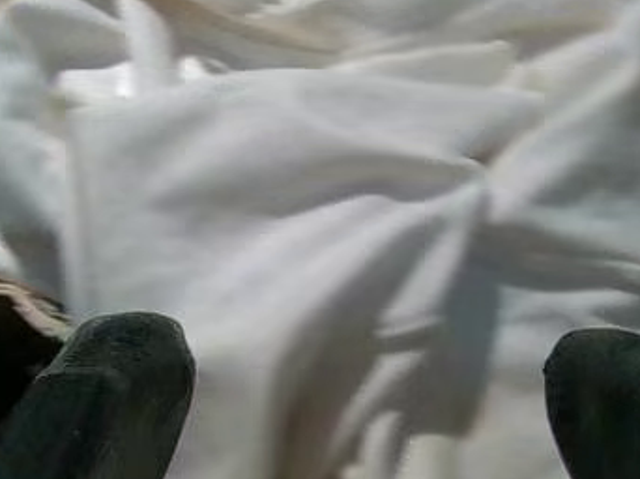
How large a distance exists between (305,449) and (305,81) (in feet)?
0.28

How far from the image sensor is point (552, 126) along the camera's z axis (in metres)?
0.17

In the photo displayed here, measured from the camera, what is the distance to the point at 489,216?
0.16 metres

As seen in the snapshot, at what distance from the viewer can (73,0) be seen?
0.23 m

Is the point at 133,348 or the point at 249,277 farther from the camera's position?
the point at 249,277

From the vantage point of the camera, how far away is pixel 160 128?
18.8 cm

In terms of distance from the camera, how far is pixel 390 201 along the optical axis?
164 mm

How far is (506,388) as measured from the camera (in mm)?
165

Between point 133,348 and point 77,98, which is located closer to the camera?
point 133,348

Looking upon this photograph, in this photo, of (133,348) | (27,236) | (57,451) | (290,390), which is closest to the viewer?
(57,451)

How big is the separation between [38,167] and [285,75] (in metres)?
0.07

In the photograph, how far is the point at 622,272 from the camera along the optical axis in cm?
16.7

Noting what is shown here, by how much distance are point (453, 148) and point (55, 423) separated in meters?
0.12

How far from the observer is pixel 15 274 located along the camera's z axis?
20.5 cm

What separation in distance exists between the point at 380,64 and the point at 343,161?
0.03 metres

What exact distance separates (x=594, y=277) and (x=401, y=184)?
0.05 m

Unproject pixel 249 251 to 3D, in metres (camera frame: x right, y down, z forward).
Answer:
(-0.015, 0.003, 0.166)

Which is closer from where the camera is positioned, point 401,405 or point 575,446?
point 575,446

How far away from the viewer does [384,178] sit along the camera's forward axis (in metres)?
0.17

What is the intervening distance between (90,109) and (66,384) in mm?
135

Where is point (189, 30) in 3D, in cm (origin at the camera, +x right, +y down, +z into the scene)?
(-3.7, -6.0, 22.2)

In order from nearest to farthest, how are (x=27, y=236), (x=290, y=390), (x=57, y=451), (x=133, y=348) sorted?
1. (x=57, y=451)
2. (x=133, y=348)
3. (x=290, y=390)
4. (x=27, y=236)

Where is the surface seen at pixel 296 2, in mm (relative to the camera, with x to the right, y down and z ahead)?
(-6, -63, 206)
